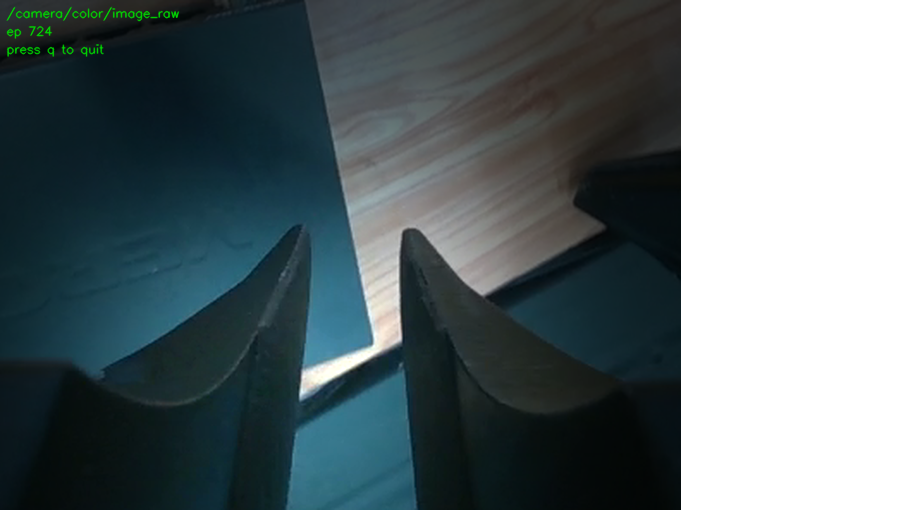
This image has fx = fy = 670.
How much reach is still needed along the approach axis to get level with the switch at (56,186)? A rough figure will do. around 7mm
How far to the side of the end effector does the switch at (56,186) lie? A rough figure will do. left by 64mm
